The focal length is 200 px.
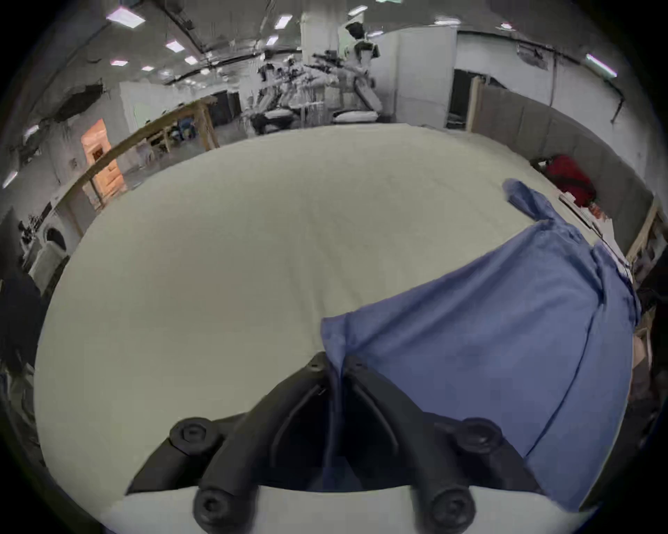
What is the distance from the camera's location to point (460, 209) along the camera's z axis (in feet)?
0.776

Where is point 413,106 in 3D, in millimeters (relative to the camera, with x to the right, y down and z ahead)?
(1125, -2278, 2032)

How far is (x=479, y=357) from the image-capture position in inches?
4.51

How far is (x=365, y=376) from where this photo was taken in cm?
8.6

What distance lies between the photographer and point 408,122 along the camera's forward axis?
227.4cm

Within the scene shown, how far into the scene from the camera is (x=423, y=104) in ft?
6.195

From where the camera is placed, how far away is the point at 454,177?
1.036 ft

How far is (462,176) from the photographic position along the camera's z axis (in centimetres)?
33.0

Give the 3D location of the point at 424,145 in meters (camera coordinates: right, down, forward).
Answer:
(0.263, -0.356, 0.469)

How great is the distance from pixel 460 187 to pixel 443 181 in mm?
33

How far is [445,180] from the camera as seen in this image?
298mm

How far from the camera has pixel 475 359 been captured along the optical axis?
11.5 centimetres

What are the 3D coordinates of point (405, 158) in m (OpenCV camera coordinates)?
(0.150, -0.231, 0.360)
